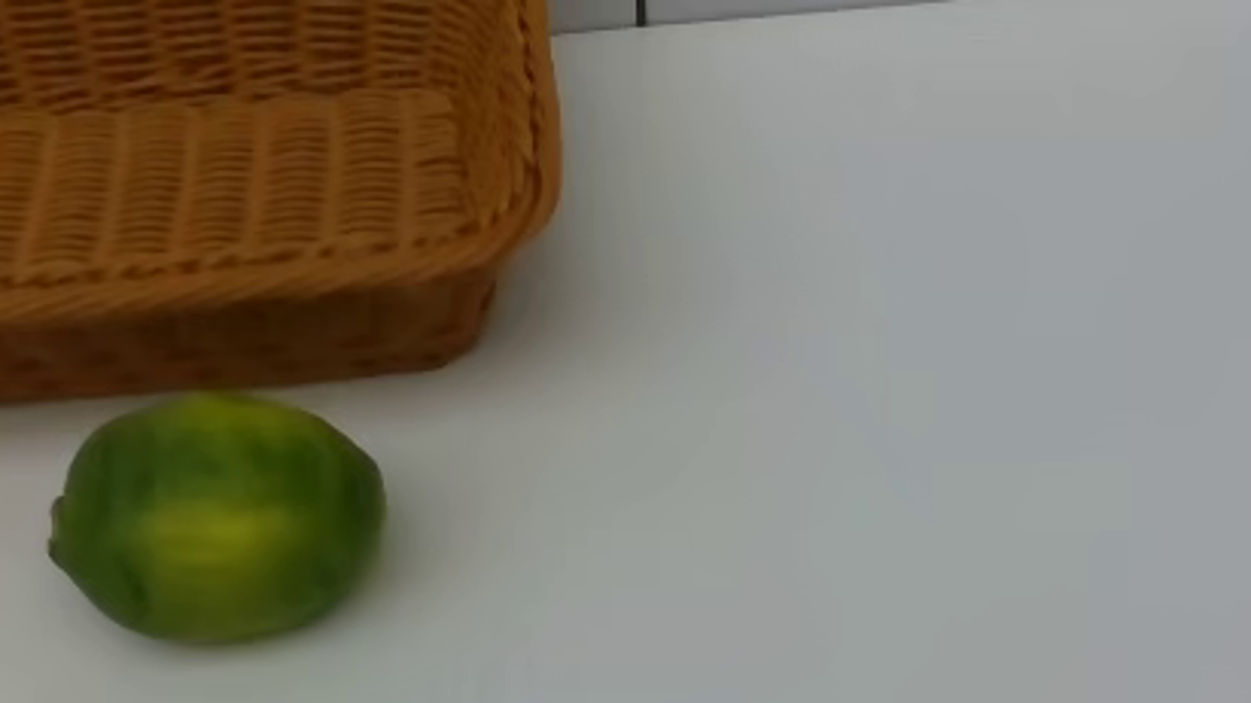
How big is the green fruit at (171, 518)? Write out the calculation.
True size: about 8.4 cm
Edge pixels: (53, 518), (385, 518)
Apparent size = 385 - 53 = 332 px
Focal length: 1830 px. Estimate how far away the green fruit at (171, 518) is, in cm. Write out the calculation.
Depth = focal length * true size / apparent size = 1830 * 8.4 / 332 = 46.3 cm
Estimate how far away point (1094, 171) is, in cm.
60.3
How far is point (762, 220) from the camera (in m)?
0.60
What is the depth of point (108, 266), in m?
0.50
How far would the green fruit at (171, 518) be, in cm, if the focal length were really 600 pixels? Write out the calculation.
Depth = focal length * true size / apparent size = 600 * 8.4 / 332 = 15.2 cm
